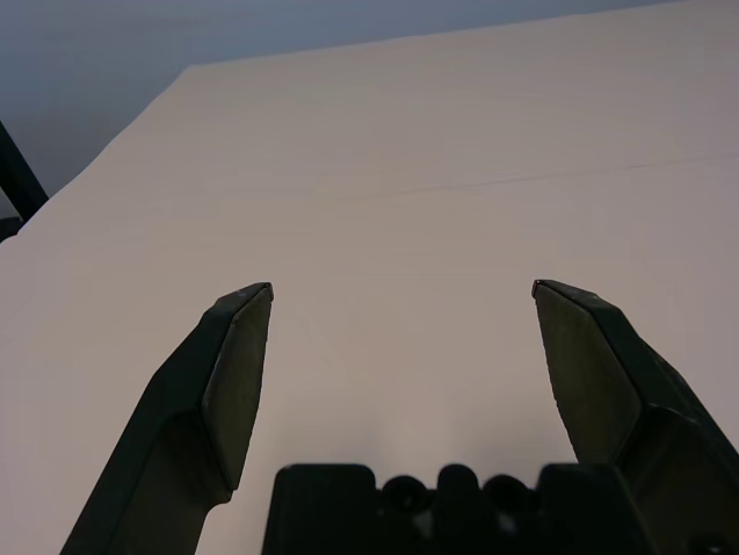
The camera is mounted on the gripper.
Which is the closer of the two, point (616,379) or point (506,463)?
1) point (616,379) 2) point (506,463)
1)
I need to know: is point (224,45) over 100 centimeters from the camera?
1) No 2) Yes
1)
What's nearer the camera in this picture, point (367,26) or point (444,399)?
1) point (367,26) 2) point (444,399)
2)
